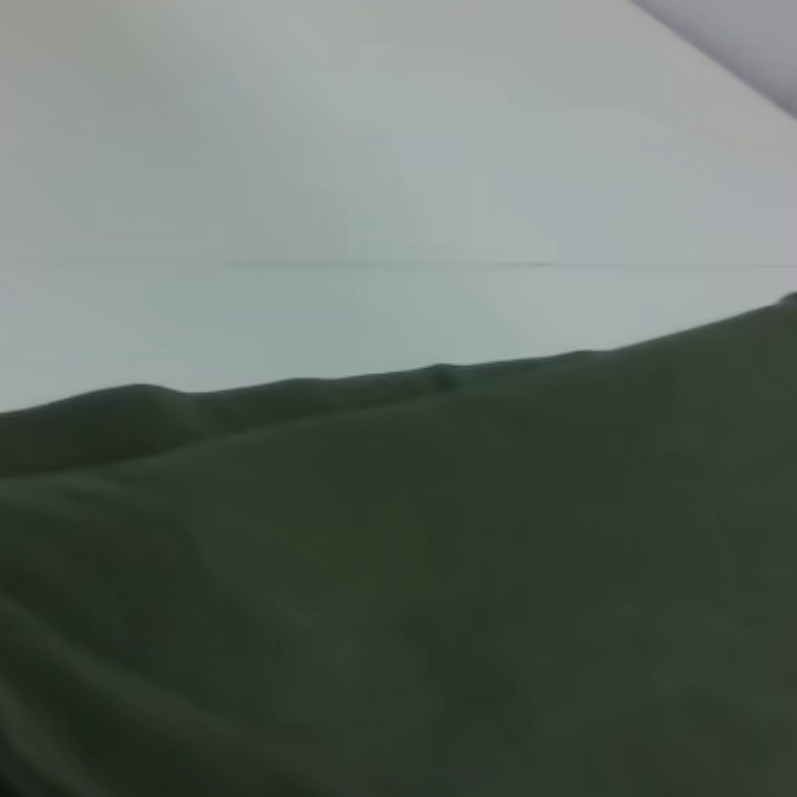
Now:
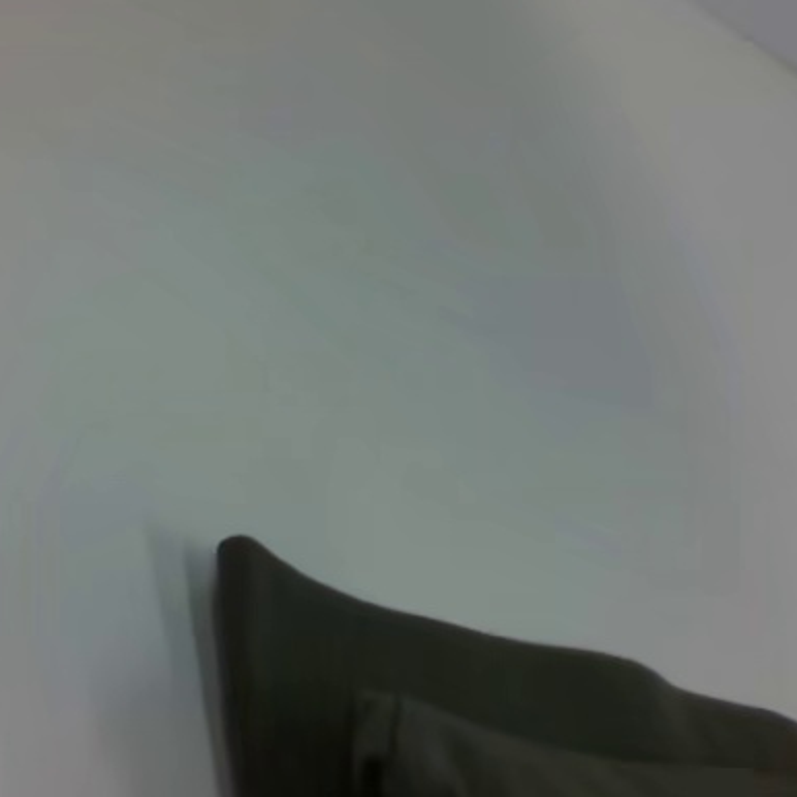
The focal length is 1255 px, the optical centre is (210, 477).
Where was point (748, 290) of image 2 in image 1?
[368, 106]
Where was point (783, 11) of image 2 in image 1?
out of view
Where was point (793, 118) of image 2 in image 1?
out of view
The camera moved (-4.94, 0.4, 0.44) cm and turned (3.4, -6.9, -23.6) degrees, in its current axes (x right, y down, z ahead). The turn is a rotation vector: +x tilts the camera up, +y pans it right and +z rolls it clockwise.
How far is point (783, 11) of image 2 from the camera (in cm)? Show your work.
In image 1: out of view, so can't triangulate
Depth ≈ 101.9 cm
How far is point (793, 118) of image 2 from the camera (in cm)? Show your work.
In image 1: out of view, so can't triangulate
Depth ≈ 93.9 cm
